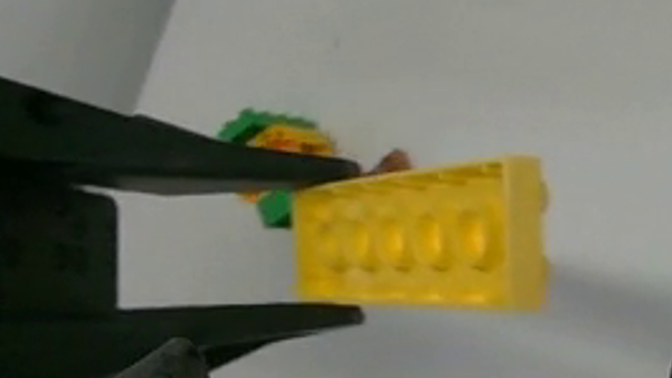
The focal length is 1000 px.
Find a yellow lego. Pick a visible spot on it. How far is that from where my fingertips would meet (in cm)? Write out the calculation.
Where the fingertips would meet: at (437, 366), depth: about 14.9 cm
Yellow lego: at (429, 239), depth: about 22.3 cm
Ahead = object depth - fingertip depth = 22.3 - 14.9 = 7.4 cm
Right of the fingertips: about -0.3 cm
Down from the fingertips: about -1.7 cm
Straight-line distance = sqrt(ahead^2 + right^2 + down^2) = sqrt(7.4^2 + (-0.3)^2 + (-1.7)^2) = 7.6 cm
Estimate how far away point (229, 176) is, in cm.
25.7
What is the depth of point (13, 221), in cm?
25.3
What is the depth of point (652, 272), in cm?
47.9
